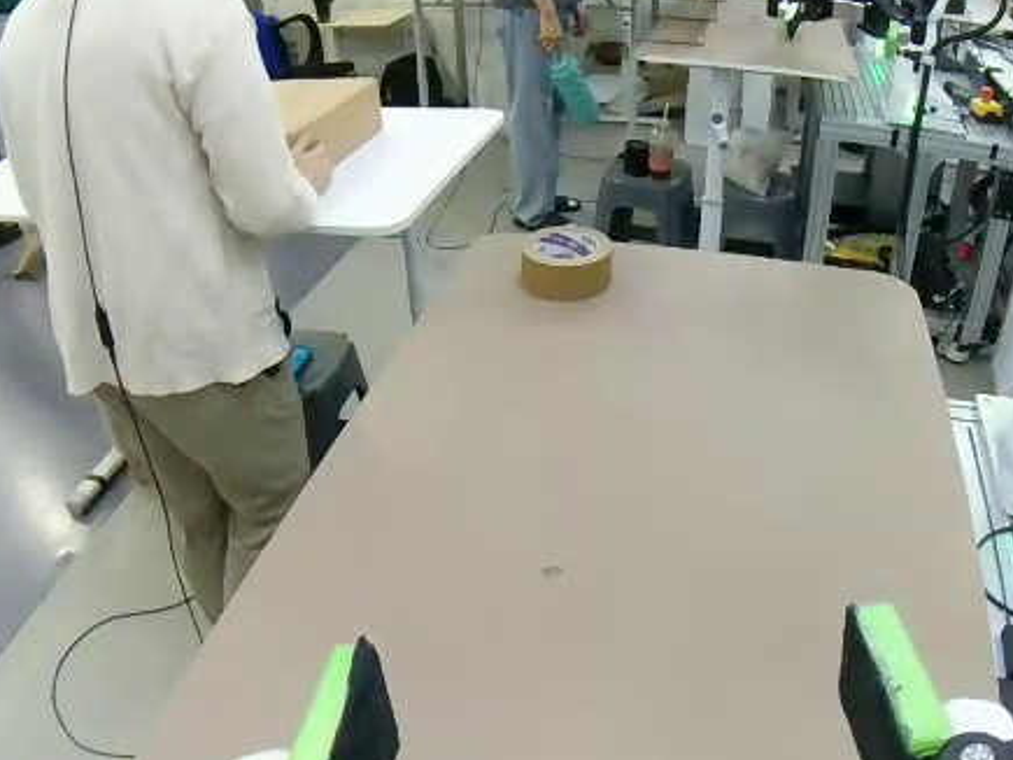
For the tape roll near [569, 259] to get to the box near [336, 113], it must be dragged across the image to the left.
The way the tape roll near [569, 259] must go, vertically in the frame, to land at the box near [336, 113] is up.
